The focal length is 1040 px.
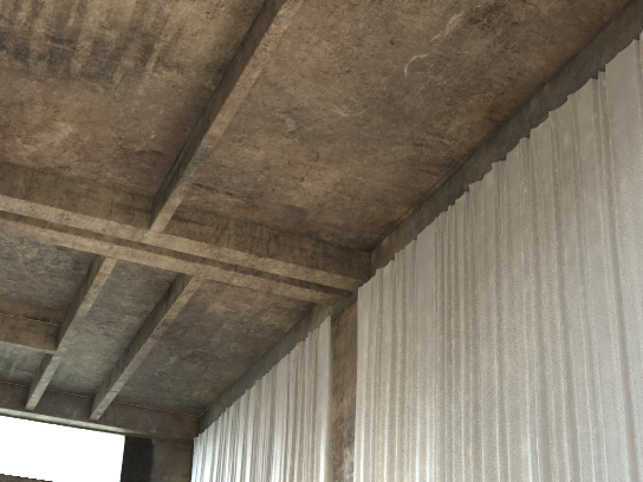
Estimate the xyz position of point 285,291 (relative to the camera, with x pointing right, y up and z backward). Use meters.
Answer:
(-0.59, -0.83, -16.97)

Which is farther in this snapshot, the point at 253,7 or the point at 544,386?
the point at 253,7

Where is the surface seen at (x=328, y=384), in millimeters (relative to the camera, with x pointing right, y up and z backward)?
(107, -2339, -16775)

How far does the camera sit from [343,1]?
38.7 ft

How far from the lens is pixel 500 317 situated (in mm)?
12263

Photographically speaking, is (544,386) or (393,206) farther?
(393,206)

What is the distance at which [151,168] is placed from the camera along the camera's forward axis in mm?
14912

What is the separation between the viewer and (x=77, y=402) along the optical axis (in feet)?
76.1

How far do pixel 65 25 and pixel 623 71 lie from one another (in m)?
6.30

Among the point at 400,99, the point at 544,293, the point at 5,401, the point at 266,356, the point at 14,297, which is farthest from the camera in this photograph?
the point at 5,401

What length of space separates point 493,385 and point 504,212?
2.17 meters

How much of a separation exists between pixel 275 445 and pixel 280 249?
419 centimetres

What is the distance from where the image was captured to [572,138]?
38.5ft

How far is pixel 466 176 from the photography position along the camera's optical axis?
47.0ft

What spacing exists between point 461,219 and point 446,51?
7.75 feet

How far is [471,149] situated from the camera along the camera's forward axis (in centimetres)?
1420

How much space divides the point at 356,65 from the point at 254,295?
6.65 meters

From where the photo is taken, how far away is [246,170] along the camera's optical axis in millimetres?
14867

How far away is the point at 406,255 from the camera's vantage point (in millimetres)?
15113

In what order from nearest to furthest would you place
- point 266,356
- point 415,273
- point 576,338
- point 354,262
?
point 576,338
point 415,273
point 354,262
point 266,356

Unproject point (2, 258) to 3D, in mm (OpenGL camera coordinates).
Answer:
(-5376, -296, -17519)

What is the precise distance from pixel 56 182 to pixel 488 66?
6.44 meters

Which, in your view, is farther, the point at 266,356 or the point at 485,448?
the point at 266,356
